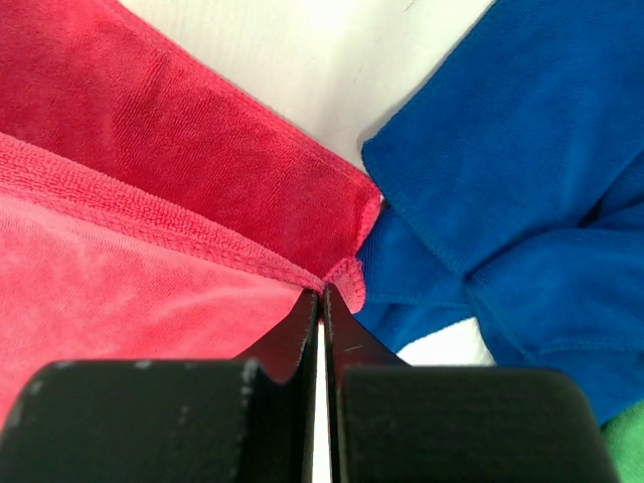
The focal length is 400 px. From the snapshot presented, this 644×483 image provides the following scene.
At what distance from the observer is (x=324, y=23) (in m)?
0.174

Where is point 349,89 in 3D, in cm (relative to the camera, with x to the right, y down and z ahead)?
(0.9, -7.2, 18.3)

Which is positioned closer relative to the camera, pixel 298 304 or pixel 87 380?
pixel 87 380

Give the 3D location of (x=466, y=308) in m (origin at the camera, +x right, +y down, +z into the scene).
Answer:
(0.075, 0.037, 0.212)

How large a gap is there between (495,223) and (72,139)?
21.1 cm

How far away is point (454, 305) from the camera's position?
0.208 meters

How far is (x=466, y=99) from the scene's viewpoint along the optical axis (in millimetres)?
179

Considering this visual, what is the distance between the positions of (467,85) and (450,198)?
53 mm

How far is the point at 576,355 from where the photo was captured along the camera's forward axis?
20.4 cm

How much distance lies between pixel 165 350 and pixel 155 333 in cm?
1.0

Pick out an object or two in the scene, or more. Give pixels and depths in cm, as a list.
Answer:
- pink-red towel [121, 231]: 13.6 cm

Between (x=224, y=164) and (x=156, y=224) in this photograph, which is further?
(x=224, y=164)

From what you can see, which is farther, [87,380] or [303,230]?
[303,230]

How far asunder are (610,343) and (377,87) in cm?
17.4

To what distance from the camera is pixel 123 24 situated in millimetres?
172

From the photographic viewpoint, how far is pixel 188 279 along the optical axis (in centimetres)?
17.0

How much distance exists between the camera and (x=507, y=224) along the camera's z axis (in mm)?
190

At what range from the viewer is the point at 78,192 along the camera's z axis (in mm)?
128
